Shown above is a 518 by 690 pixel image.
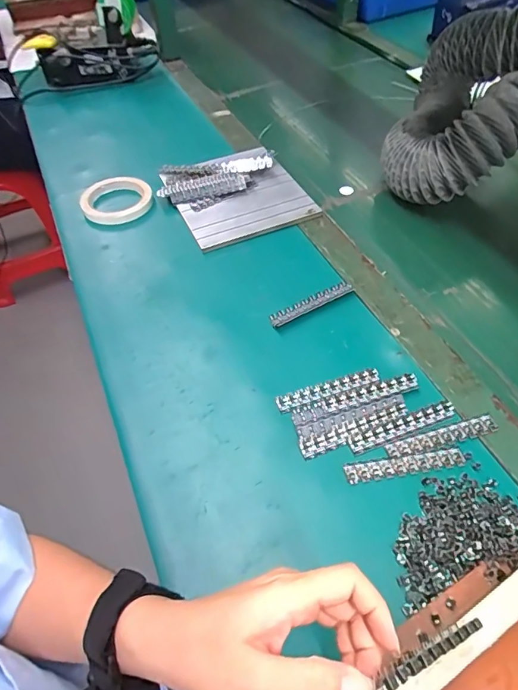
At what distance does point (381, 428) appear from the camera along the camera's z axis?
1.380 feet

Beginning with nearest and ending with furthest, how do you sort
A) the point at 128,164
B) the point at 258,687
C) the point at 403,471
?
the point at 258,687
the point at 403,471
the point at 128,164

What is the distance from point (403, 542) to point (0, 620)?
29.4 centimetres

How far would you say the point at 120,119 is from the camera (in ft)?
2.739

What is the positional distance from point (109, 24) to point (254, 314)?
2.420ft

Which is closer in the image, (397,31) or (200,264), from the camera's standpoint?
(200,264)

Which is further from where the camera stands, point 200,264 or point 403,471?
point 200,264

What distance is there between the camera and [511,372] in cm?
46.5

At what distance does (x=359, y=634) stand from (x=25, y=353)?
1698 mm

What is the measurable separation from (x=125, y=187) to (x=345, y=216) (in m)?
0.329

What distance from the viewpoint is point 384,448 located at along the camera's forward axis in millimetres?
410

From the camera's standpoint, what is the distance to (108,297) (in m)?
0.554

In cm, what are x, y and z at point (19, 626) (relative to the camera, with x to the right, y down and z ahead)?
(-16.0, 18.9, 30.2)

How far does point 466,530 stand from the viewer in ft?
1.163

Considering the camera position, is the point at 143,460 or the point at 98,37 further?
the point at 98,37

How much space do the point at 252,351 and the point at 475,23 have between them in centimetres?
54.0

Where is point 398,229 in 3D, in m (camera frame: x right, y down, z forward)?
(0.195, -0.162, 0.627)

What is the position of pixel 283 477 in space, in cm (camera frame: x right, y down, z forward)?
(2.2, 11.8, 39.8)

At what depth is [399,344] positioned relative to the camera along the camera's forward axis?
48.4 centimetres

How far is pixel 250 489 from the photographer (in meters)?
0.391

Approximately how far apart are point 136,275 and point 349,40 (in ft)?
3.198

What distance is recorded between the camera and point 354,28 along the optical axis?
1129 mm

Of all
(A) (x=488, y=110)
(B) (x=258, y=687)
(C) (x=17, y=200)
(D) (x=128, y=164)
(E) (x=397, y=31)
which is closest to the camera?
(B) (x=258, y=687)
